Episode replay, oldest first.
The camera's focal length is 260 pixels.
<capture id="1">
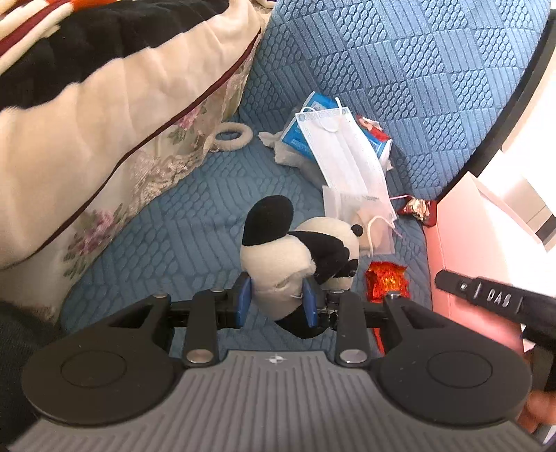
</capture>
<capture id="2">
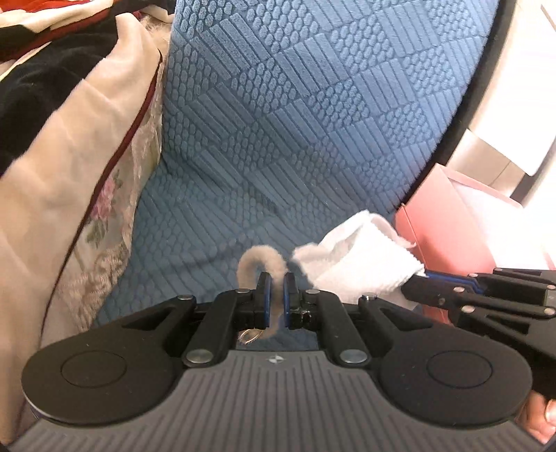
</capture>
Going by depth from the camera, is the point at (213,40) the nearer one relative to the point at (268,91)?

yes

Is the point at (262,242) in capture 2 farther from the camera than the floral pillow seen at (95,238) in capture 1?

yes

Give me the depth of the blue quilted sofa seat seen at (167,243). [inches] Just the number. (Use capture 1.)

9.1

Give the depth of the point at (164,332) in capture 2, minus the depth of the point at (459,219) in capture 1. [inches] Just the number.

-9.9

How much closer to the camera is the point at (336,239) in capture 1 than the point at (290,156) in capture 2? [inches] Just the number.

6.6

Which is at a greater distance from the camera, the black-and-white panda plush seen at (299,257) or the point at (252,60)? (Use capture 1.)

point at (252,60)

